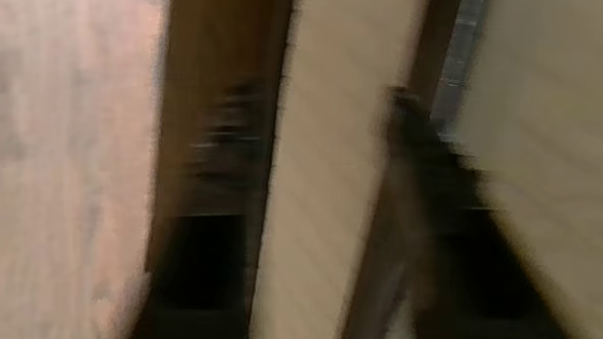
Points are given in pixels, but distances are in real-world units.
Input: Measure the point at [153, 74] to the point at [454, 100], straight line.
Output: Around 29.9cm, point to point.
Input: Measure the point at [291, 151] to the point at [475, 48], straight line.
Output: Around 18.0cm, point to point.
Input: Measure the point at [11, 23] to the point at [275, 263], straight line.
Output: Around 24.2cm, point to point.
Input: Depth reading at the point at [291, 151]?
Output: Looks like 40.7cm.
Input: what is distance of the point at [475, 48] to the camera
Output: Approximately 24.4cm.
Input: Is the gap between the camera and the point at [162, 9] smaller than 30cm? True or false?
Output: False
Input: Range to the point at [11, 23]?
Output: Maybe 42.7cm.
